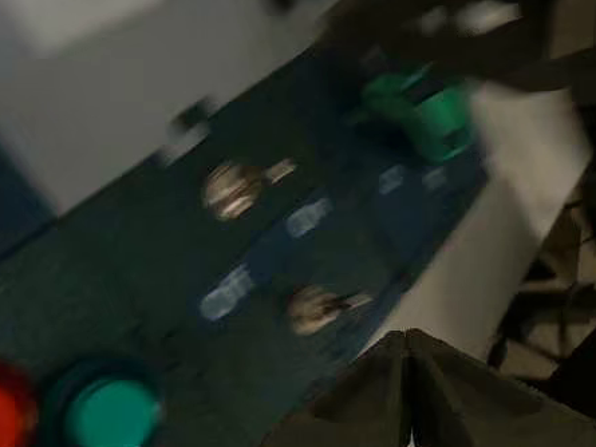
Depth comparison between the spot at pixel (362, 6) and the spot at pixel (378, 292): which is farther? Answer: The spot at pixel (378, 292).
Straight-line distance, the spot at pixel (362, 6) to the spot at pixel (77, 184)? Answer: 10.0 cm.
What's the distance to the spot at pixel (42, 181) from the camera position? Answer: 16.4 cm.
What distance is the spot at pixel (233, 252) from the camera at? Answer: 20.0 cm.
